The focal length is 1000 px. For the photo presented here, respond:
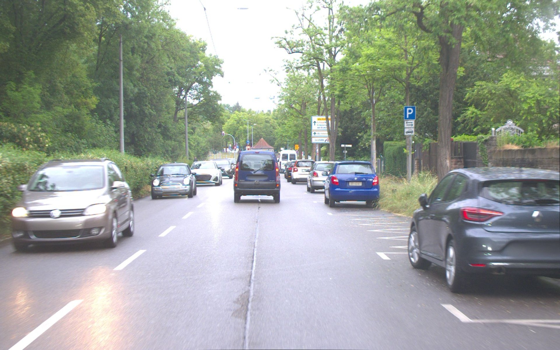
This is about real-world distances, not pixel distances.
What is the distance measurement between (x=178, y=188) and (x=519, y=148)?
46.6 feet

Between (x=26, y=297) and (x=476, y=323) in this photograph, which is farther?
(x=26, y=297)

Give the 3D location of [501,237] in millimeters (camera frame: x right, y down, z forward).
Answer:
(2425, 711, 10863)

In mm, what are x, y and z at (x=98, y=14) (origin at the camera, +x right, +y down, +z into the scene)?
(-8755, -7629, 48756)

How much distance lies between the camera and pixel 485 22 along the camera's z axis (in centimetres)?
2410

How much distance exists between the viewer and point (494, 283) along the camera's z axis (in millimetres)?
10960

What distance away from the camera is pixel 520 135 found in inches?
1470

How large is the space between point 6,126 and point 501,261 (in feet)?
121

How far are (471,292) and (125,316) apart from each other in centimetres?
403

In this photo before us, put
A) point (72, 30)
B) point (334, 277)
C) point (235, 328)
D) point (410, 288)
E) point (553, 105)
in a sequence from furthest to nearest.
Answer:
1. point (72, 30)
2. point (553, 105)
3. point (334, 277)
4. point (410, 288)
5. point (235, 328)

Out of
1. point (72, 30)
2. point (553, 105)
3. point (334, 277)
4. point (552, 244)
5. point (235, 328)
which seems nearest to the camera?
point (235, 328)

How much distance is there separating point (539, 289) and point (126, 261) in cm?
628

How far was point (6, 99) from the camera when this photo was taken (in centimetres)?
5151

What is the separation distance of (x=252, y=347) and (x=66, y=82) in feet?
187

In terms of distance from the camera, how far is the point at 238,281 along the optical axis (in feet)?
40.8

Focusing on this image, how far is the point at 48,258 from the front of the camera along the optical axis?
15750 millimetres

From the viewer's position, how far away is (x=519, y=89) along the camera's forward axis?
41.1m

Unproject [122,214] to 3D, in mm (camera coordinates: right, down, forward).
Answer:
(-2767, 761, 17747)

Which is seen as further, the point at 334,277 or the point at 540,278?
the point at 334,277

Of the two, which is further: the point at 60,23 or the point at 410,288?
the point at 60,23

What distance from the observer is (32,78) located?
5104cm

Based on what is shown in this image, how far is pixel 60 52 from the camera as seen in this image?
52009 mm

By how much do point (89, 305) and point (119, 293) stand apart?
2.67 ft
